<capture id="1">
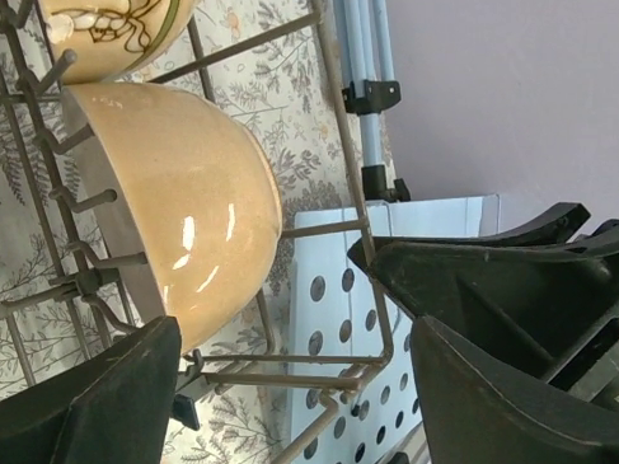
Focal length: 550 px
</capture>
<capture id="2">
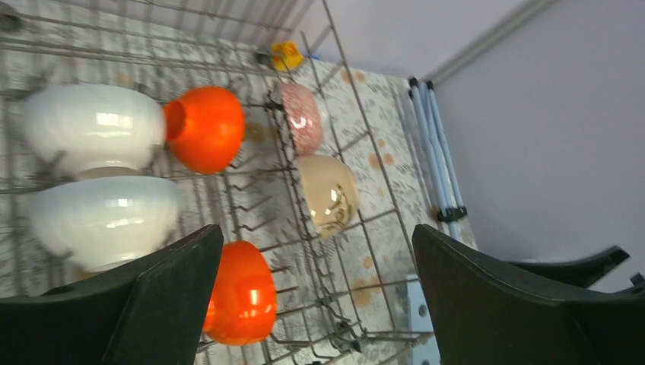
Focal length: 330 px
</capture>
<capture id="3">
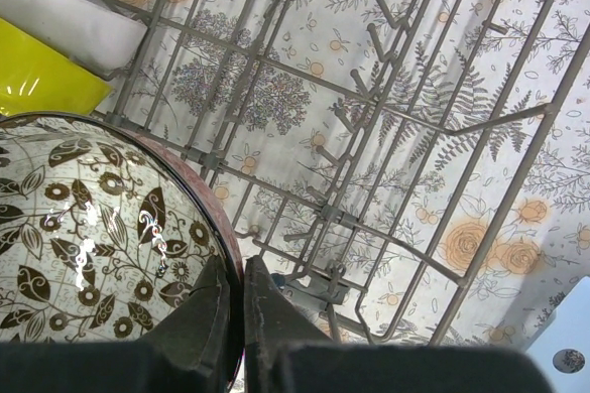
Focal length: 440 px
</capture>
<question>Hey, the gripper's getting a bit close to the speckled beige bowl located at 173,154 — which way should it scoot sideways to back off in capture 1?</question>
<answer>Right.</answer>
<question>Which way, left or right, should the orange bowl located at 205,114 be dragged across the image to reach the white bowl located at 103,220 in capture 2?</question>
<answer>Left.</answer>
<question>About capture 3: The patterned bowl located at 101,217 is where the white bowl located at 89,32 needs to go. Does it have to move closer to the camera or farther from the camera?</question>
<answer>Closer.</answer>
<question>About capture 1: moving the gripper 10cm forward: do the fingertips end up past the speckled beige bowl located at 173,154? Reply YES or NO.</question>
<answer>YES.</answer>
